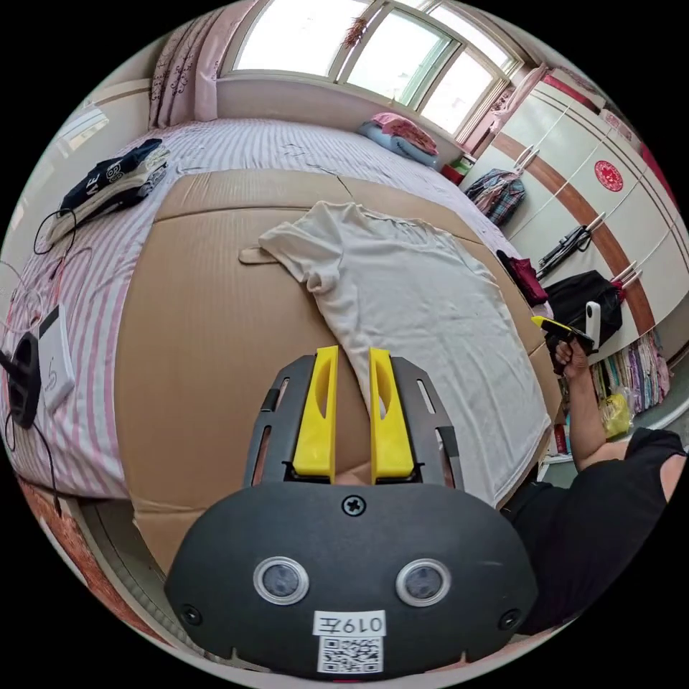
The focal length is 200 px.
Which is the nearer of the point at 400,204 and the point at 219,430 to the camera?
the point at 219,430

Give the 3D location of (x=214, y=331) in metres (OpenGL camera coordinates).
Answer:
(-0.170, 0.024, -0.226)

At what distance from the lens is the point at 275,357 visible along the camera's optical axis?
24.1 centimetres

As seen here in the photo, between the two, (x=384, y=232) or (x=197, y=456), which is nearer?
(x=197, y=456)

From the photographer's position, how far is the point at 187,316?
8.62 inches

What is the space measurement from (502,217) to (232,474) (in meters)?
2.579

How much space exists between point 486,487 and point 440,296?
0.395 meters

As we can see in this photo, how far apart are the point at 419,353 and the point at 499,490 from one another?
0.326 metres

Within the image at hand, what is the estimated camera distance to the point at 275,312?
266 mm

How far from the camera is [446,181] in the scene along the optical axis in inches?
50.23

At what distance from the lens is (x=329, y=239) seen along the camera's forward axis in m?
0.363

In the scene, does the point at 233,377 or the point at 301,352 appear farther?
the point at 301,352

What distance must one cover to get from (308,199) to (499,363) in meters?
0.600

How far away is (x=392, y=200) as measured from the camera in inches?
22.39

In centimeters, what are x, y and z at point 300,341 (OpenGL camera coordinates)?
(-6.1, 1.1, -26.1)

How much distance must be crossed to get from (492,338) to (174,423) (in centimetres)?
61.1

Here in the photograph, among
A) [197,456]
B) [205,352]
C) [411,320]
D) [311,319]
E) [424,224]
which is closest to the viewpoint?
[197,456]

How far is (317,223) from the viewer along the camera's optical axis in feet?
1.233

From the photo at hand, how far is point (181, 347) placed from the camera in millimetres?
202

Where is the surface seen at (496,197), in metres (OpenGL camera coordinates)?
(1.527, 1.560, -1.357)

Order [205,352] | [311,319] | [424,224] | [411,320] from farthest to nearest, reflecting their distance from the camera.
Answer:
[424,224] > [411,320] > [311,319] > [205,352]

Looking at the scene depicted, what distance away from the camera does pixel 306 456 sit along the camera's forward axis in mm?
66

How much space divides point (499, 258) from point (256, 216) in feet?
3.546
